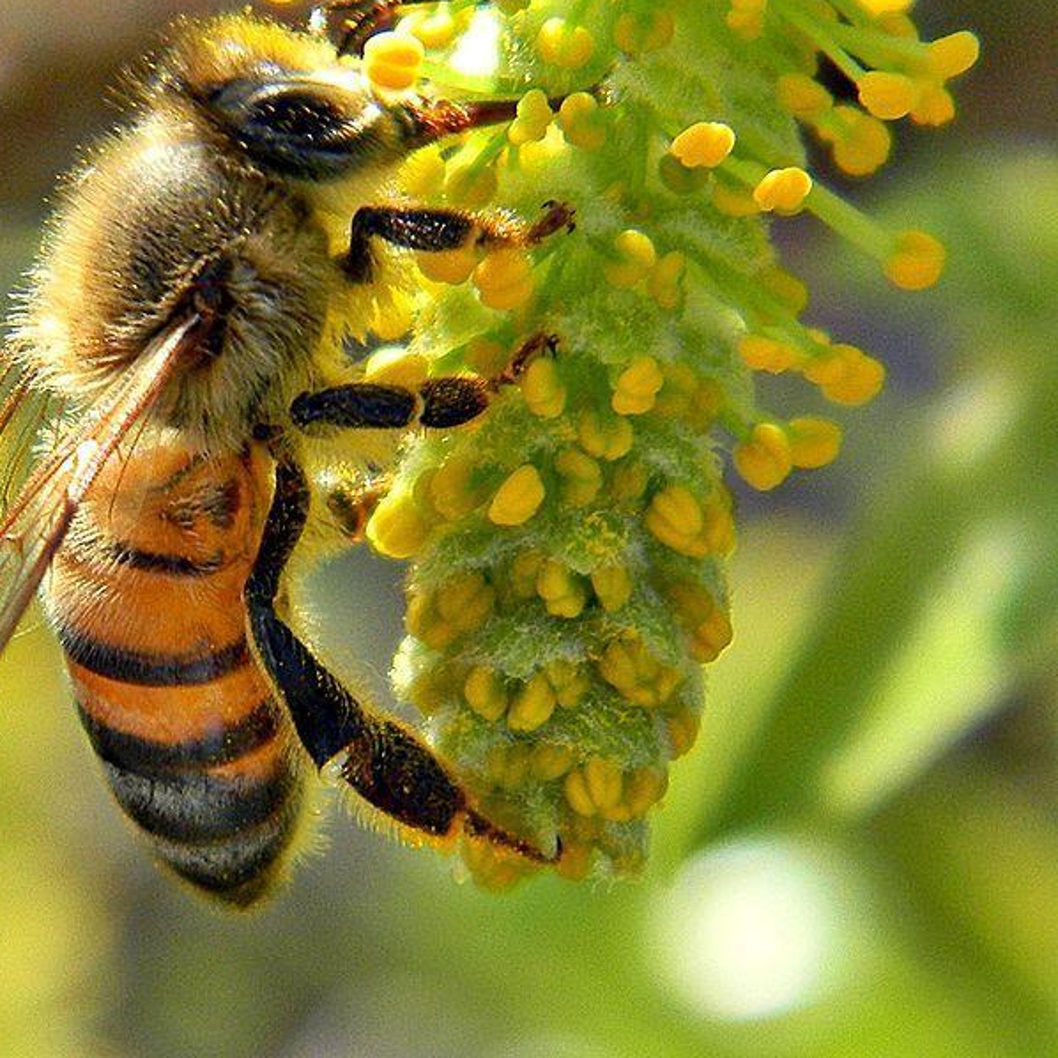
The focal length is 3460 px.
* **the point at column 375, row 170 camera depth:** 5 cm.
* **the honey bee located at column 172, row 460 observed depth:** 5 cm.
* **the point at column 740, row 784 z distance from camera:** 6 cm.
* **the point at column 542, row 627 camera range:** 4 cm.
